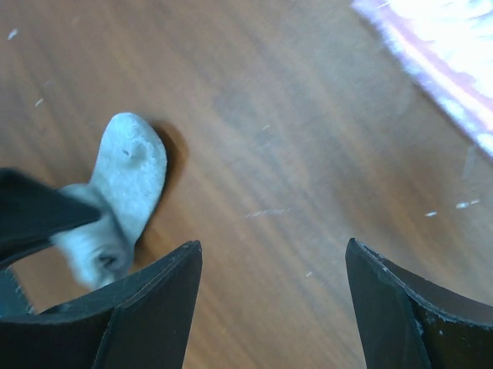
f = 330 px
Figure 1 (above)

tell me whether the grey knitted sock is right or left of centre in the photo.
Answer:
left
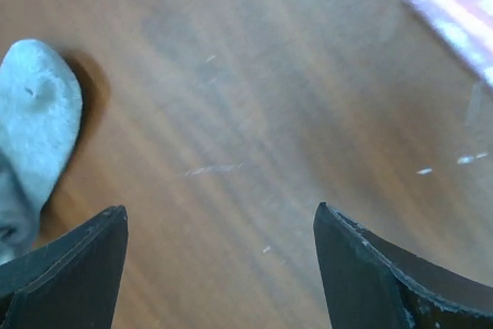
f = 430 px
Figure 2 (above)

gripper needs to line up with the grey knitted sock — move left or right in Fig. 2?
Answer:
left
